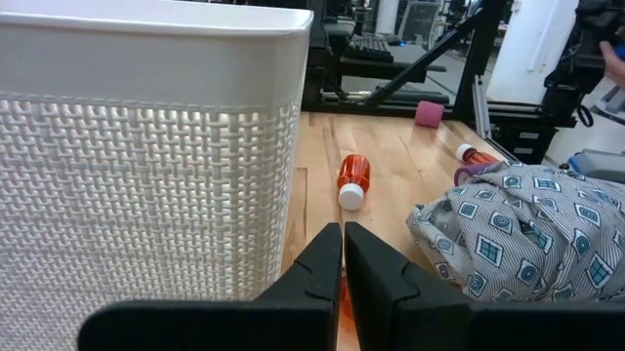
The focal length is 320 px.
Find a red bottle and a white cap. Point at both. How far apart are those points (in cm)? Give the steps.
Red bottle: at (354, 175), depth ≈ 41.2 cm
White cap: at (350, 193), depth ≈ 37.9 cm
Gap across the image ≈ 2.5 cm
Depth gap = 41.2 − 37.9 = 3.3 cm
Total distance = √(gap across the image² + depth gap²) = √(2.5² + 3.3²) = 4.1 cm
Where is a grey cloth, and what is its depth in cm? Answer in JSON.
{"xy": [520, 237], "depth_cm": 23.4}
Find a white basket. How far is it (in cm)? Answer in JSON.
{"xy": [150, 84], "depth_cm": 10.3}
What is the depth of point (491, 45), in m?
0.668
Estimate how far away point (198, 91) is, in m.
0.105
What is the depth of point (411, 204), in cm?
41.4
